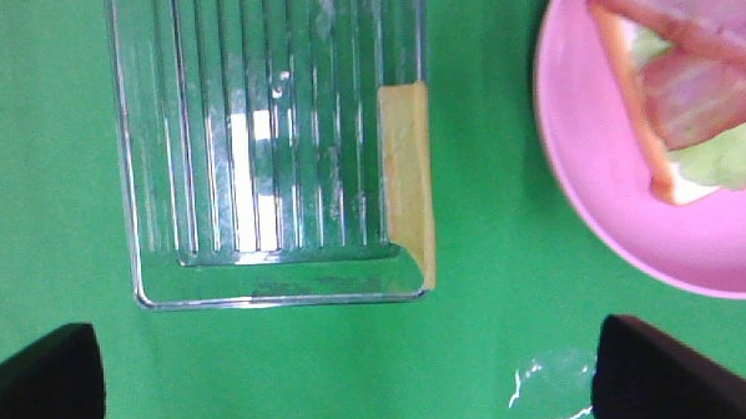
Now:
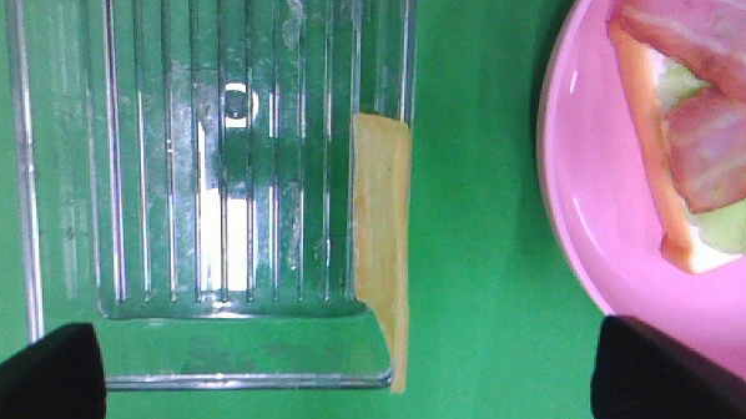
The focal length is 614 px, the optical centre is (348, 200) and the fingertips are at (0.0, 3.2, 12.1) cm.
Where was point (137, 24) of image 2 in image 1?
[199, 25]
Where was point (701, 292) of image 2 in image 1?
[689, 223]
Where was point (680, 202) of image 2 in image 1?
[659, 143]
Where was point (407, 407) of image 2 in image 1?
[439, 331]
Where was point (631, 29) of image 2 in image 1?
[605, 4]
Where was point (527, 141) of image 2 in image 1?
[525, 104]
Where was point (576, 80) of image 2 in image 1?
[563, 48]
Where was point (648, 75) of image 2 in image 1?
[623, 41]
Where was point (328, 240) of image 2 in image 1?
[363, 194]
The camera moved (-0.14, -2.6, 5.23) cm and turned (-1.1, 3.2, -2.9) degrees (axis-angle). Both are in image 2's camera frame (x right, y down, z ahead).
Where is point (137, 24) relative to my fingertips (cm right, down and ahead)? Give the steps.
Match in image 1: (199, 25)
Lens distortion: small
With the camera's turn undone = (199, 25) rotated by (1.1, -3.2, 2.9) degrees = (171, 1)
Parallax in x = 171 - 137 = 34 px
Pixels from centre = 171 - 348 = -177 px
Depth = (focal length * move right - pixels from centre * move ahead) / parallax = (614 * (-0.14) - (-177) * 5.23) / 34 = (-85.96 - (-925.71)) / 34 = 839.75 / 34 = 24.7 cm
Right of the camera = (x - centre x) * depth / focal length = (137 - 348) * 24.7 / 614 = -8.5 cm
Down from the camera = (y - centre y) * depth / focal length = (24 - 200) * 24.7 / 614 = -7.1 cm
From the fingertips = (right, down, depth) - fingertips = (-8.5, -7.1, 24.7) - (0.0, 3.2, 12.1) = (-8.5, -10.3, 12.6) cm
If I closed now, would that point be between the fingertips? no
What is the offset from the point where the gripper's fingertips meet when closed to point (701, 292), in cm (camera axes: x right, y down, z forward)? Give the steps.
Match in image 1: (689, 223)
Lens distortion: small
With the camera's turn undone = (689, 223) rotated by (1.1, -3.2, 2.9) degrees = (644, 227)
Parallax in y = 227 - 292 = -65 px
Pixels from centre = 227 - 200 = 27 px
Depth = (focal length * move down - pixels from centre * move ahead) / parallax = (614 * (-2.6) - 27 * 5.23) / (-65) = (-1596.4 - 141.21) / (-65) = -1737.61 / (-65) = 26.7 cm
Right of the camera ~ 15.1 cm
Down from the camera ~ 4.0 cm
From the fingertips = (right, down, depth) - fingertips = (15.1, 4.0, 26.7) - (0.0, 3.2, 12.1) = (15.1, 0.8, 14.6) cm
If I closed now, would that point be between the fingertips? no
